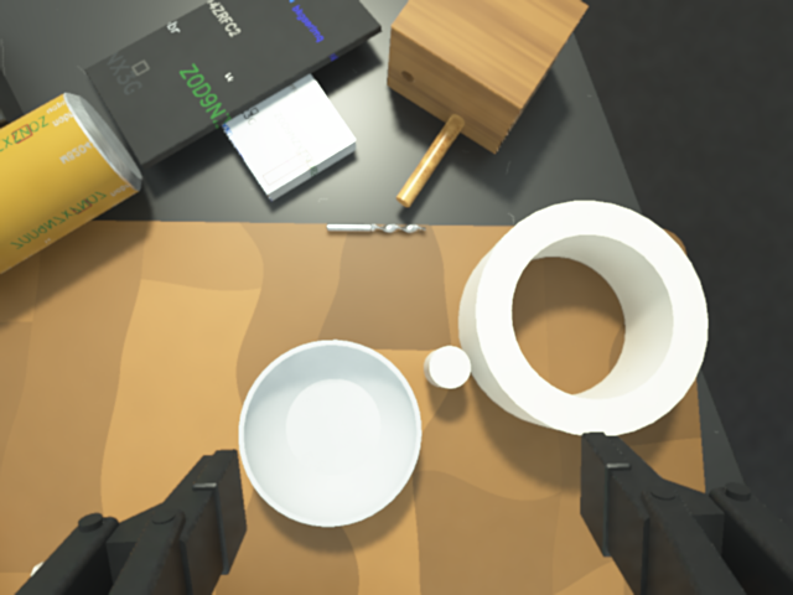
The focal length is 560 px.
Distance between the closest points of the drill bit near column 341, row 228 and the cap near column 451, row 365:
2.5 inches
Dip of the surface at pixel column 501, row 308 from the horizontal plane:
0°
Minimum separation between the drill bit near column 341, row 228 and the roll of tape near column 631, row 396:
1.3 inches
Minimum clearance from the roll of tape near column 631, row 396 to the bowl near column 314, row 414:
1.4 inches
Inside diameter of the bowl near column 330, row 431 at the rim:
3.2 inches
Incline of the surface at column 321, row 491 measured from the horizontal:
49°
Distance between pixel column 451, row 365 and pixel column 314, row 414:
3.0 inches
